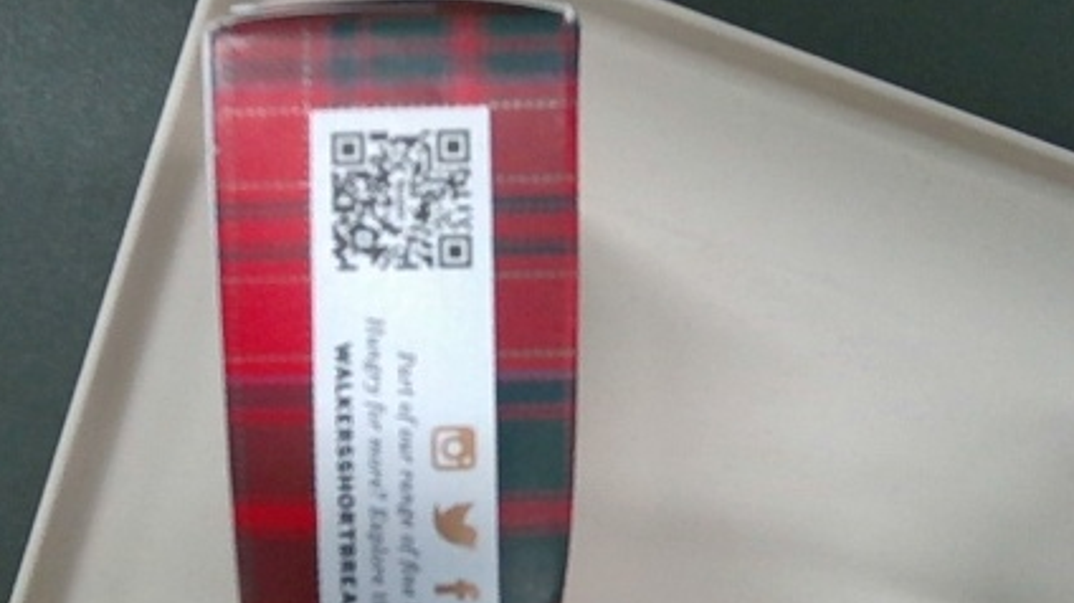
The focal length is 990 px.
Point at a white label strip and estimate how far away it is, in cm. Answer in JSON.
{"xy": [404, 290], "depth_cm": 10.7}
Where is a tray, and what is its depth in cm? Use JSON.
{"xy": [920, 366], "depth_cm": 24.8}
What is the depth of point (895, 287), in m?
0.247
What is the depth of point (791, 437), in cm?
24.6
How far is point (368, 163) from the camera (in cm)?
10.5
